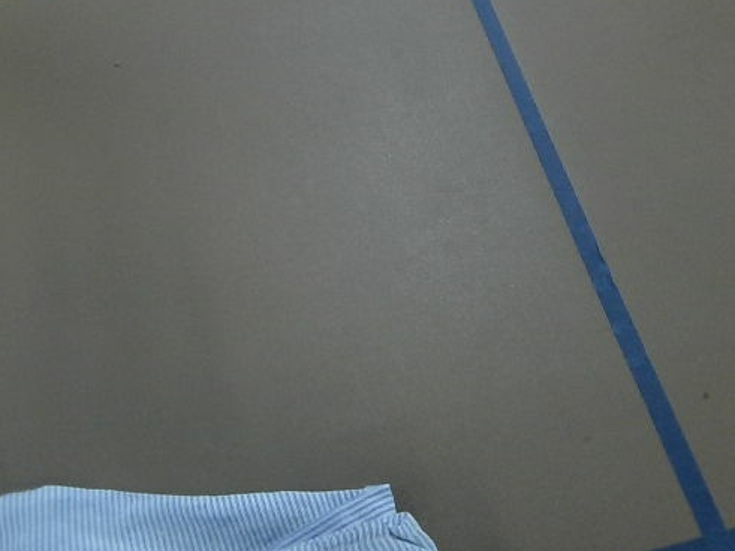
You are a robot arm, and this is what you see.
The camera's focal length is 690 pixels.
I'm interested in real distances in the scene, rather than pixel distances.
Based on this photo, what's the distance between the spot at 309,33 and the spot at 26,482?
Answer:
279mm.
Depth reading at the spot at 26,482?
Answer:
300mm.
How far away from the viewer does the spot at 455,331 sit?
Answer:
320mm.
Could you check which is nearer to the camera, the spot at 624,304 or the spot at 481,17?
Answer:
The spot at 624,304.
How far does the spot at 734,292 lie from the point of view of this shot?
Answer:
322mm.
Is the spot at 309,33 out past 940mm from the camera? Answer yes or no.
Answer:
No.
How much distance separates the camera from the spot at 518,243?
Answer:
338mm.
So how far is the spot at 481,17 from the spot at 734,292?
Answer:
201mm.
